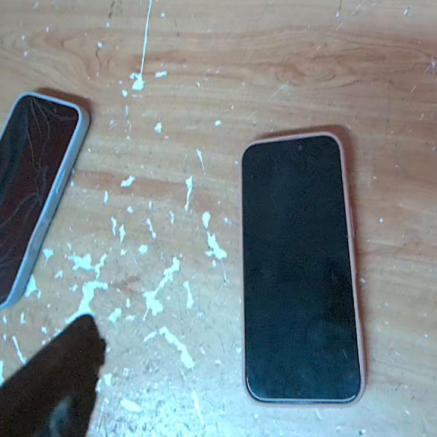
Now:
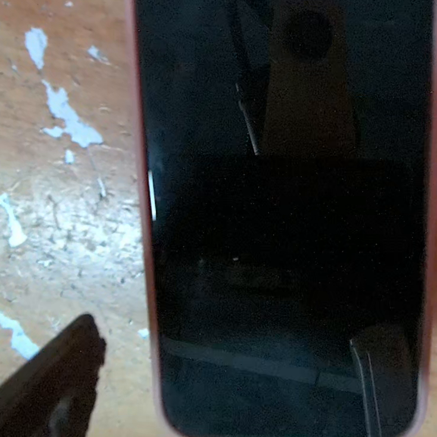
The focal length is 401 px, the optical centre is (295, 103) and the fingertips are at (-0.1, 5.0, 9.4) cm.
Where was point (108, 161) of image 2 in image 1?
[228, 265]
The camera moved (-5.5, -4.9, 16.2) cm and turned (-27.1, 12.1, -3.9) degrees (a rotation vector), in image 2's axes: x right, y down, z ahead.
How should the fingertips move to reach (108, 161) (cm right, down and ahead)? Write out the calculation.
In image 1: (228, 265)
Lens distortion: small, but non-square pixels can throw off triangulation
Estimated depth ~ 11.0 cm
Right of the camera = (x - centre x) * depth / focal length = (108 - 295) * 11.0 / 401 = -5.1 cm
Down from the camera = (y - centre y) * depth / focal length = (161 - 103) * 11.0 / 401 = 1.6 cm
From the fingertips = (right, down, depth) - fingertips = (-5.1, 1.6, 11.0) - (-0.1, 5.0, 9.4) = (-5.0, -3.4, 1.6) cm
Is that point where the fingertips would close? no
